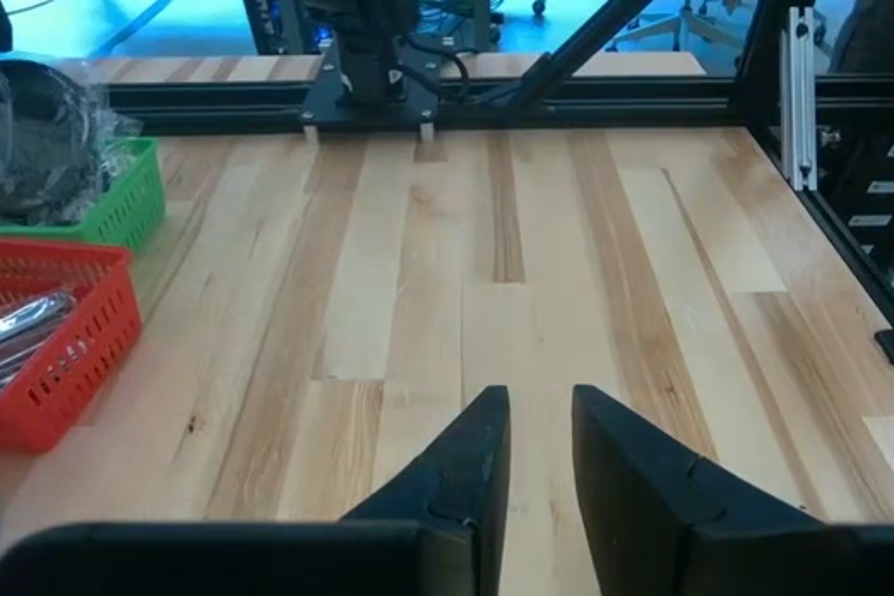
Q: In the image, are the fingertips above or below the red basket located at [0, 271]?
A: below
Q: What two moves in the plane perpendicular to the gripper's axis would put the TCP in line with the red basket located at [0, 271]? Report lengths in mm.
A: 311 to the left and 33 down
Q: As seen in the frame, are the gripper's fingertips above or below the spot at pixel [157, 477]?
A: above
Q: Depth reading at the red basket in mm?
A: 332
